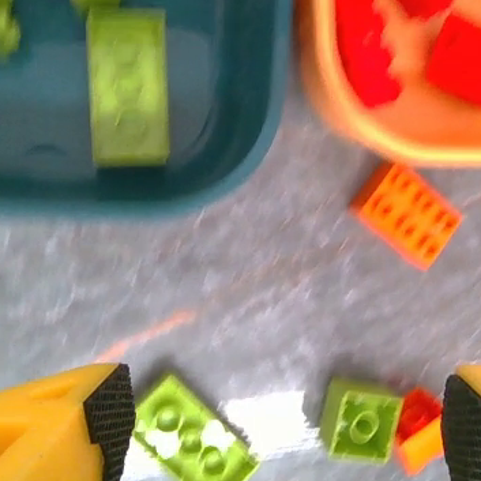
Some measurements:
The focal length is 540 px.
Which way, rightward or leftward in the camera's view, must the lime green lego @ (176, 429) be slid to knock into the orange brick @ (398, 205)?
rightward

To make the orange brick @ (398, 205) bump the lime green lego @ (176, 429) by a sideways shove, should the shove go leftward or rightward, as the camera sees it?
leftward

